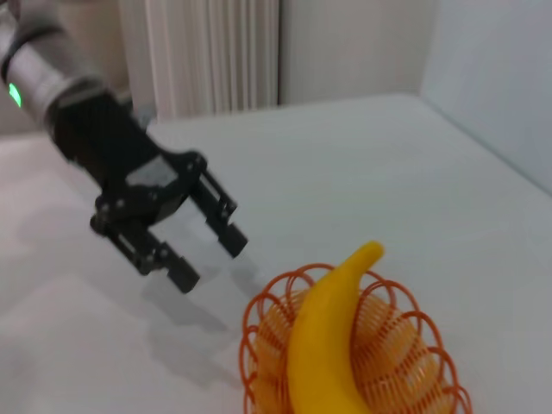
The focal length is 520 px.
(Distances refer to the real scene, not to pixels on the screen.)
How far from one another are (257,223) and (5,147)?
12.41 inches

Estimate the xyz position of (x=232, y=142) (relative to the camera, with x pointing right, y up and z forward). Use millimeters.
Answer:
(-57, 76, 606)

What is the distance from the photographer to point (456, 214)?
496 millimetres

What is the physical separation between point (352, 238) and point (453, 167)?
176mm

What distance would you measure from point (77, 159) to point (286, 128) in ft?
1.112

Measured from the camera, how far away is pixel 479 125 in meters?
0.615

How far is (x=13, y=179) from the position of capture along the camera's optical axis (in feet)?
1.746

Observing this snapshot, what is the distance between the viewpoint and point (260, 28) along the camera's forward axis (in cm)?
161.4

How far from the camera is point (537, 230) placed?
0.477m

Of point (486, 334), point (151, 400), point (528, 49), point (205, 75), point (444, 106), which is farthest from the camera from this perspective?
point (205, 75)

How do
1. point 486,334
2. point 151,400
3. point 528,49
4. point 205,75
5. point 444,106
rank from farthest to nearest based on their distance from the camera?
1. point 205,75
2. point 444,106
3. point 528,49
4. point 486,334
5. point 151,400

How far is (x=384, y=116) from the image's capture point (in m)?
0.672

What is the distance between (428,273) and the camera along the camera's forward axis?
1.401 feet

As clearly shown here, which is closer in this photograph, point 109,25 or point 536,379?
point 536,379

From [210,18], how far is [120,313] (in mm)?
1293

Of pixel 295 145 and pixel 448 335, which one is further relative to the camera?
pixel 295 145

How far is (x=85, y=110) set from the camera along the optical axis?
1.087ft

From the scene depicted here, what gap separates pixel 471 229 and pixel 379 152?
6.13 inches

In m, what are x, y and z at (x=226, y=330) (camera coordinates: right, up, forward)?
(-0.040, -0.088, 0.375)

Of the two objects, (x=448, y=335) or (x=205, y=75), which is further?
(x=205, y=75)

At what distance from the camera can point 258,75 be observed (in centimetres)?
169.6

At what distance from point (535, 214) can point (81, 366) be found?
0.414 metres

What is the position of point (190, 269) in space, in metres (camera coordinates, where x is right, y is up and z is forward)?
(-0.056, -0.038, 0.321)
